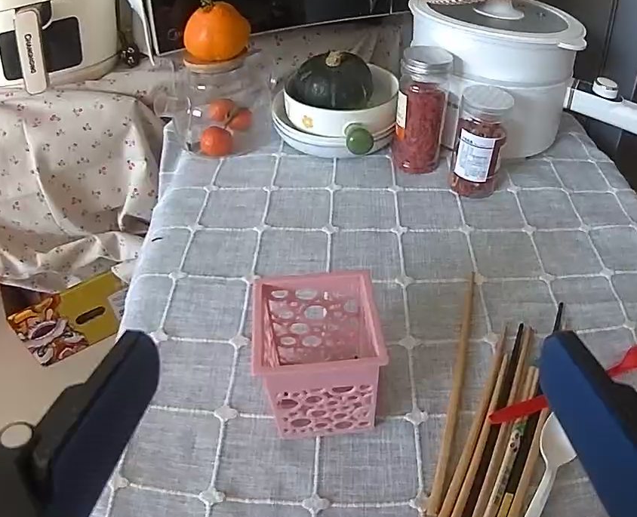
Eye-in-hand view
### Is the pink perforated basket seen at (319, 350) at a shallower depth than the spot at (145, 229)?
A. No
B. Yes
B

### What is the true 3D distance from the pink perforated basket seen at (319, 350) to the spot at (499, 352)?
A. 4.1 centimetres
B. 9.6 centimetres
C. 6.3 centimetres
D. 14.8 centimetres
D

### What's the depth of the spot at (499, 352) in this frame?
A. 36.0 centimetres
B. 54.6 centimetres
A

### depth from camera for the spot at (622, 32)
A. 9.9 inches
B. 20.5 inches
B

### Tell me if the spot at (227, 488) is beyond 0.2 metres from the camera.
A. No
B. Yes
B

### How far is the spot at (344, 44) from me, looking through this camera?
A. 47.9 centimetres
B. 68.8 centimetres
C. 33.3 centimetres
B

